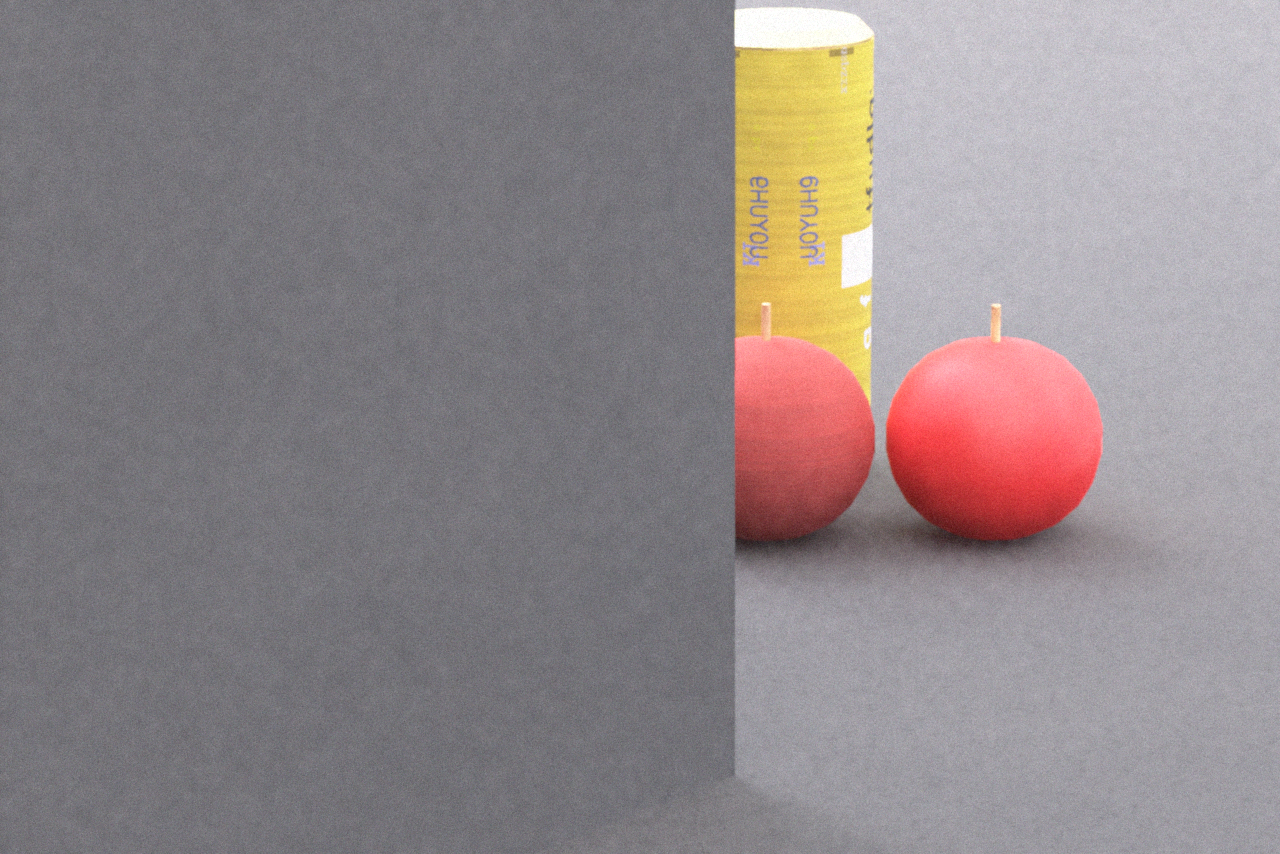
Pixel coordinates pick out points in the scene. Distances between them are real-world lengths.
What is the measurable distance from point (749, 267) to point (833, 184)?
0.034 metres

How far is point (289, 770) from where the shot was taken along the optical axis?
793 mm

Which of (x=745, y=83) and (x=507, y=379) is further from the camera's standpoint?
(x=745, y=83)

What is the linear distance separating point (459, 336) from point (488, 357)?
0.034 ft

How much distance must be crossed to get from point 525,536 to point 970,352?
27.1 centimetres

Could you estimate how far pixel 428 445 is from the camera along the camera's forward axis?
2.652 feet

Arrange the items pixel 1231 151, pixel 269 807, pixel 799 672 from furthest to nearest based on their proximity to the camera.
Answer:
pixel 1231 151
pixel 799 672
pixel 269 807

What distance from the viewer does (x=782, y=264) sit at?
1.123 m

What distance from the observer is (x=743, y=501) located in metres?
1.067

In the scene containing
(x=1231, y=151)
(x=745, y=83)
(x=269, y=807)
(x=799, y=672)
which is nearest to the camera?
(x=269, y=807)

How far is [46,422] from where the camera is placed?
0.730 m

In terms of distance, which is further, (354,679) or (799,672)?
(799,672)

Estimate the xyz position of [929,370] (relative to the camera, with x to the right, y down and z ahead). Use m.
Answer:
(0.079, -0.015, 1.078)

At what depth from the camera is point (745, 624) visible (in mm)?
1016

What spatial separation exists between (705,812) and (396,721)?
0.311ft

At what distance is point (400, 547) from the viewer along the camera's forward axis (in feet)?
2.647

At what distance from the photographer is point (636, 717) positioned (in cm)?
87.3

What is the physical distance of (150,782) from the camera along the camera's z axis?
765 mm

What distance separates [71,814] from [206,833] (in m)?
0.037

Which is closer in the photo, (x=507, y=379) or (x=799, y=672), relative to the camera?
(x=507, y=379)

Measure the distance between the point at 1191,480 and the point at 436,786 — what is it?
38.8 centimetres

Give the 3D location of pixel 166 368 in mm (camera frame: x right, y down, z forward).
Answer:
(-90, -11, 750)

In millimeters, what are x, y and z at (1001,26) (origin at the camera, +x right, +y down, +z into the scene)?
(185, -205, 2015)
